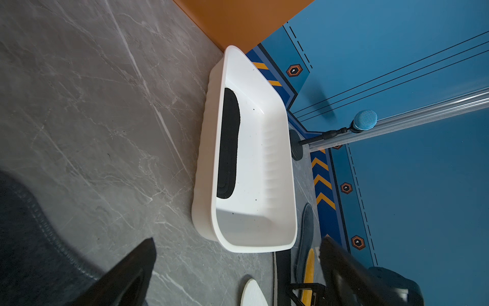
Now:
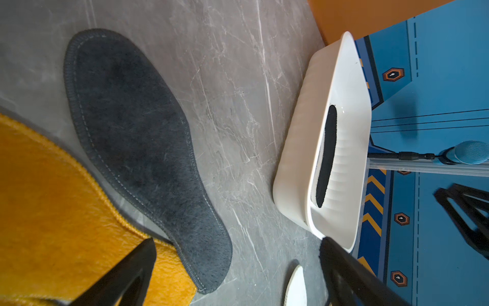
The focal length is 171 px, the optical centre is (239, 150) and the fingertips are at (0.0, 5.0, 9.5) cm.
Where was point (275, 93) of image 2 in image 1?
[172, 119]
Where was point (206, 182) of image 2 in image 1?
[86, 249]
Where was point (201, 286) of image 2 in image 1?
out of view
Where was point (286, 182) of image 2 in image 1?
[198, 206]
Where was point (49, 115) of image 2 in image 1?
out of view
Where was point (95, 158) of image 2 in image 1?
out of view
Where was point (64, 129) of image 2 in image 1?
out of view
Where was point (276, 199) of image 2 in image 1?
[196, 228]
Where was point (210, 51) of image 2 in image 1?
[59, 102]
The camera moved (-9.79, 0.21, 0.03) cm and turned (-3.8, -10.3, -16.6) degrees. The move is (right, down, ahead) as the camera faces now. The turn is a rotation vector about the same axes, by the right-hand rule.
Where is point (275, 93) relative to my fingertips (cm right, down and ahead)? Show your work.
In image 1: (172, 119)
Lens distortion: small
Without the rotation = (172, 119) rotated by (3.8, 10.3, 16.6) degrees = (217, 96)
Parallax in x = 217 - 275 = -58 px
Pixels from centre = 217 - 239 = -22 px
Depth = (focal length * move right - pixels from centre * move ahead) / parallax = (171 * (-9.79) - (-22) * 0.03) / (-58) = (-1674.09 - (-0.66)) / (-58) = -1673.43 / (-58) = 28.9 cm
Right of the camera ~ 6.1 cm
Down from the camera ~ -9.0 cm
From the fingertips = (right, down, depth) - fingertips = (6.1, -9.0, 28.9) - (0.0, 5.0, 9.5) = (6.1, -14.0, 19.4) cm
If I closed now, would that point be between the fingertips? no
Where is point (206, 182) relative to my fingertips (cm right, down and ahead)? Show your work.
In image 1: (86, 249)
Lens distortion: small
Without the rotation = (86, 249) rotated by (3.8, 10.3, 16.6) degrees = (121, 187)
Parallax in x = 121 - 206 = -85 px
Pixels from centre = 121 - 239 = -118 px
Depth = (focal length * move right - pixels from centre * move ahead) / parallax = (171 * (-9.79) - (-118) * 0.03) / (-85) = (-1674.09 - (-3.54)) / (-85) = -1670.55 / (-85) = 19.7 cm
Right of the camera ~ -3.8 cm
Down from the camera ~ 3.4 cm
From the fingertips = (right, down, depth) - fingertips = (-3.8, 3.4, 19.7) - (0.0, 5.0, 9.5) = (-3.8, -1.6, 10.2) cm
If I closed now, would that point be between the fingertips? no
